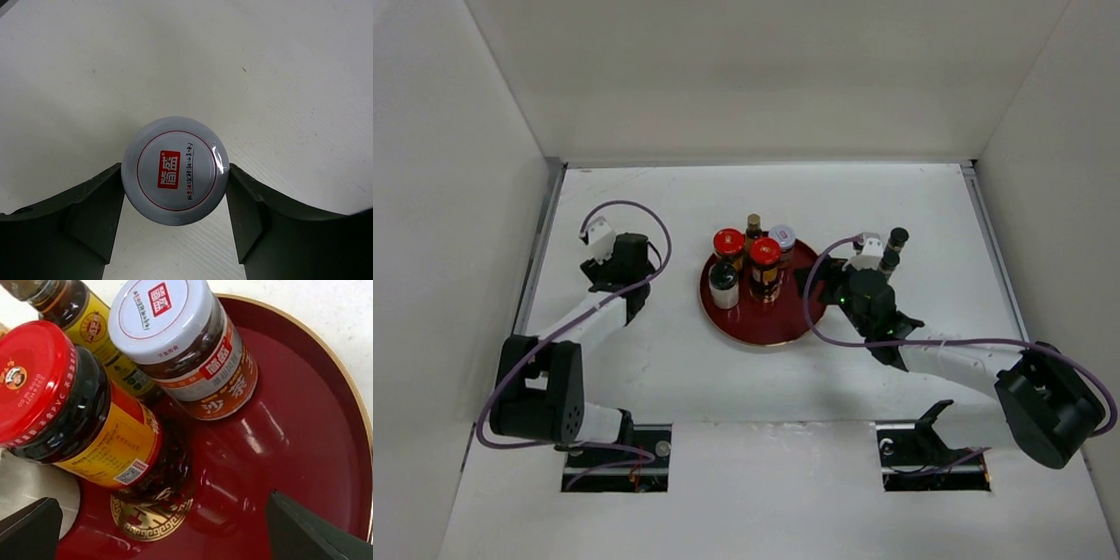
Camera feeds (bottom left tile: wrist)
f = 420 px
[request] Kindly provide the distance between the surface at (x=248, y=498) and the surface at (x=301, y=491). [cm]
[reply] That's roughly 3.4 centimeters.
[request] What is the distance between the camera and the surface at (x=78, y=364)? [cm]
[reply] About 19.8 centimeters from the camera.
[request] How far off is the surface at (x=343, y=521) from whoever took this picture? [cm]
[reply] Close to 23.4 centimeters.
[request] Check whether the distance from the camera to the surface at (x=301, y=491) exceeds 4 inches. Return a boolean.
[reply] True
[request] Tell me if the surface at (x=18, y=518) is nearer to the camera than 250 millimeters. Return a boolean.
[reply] True
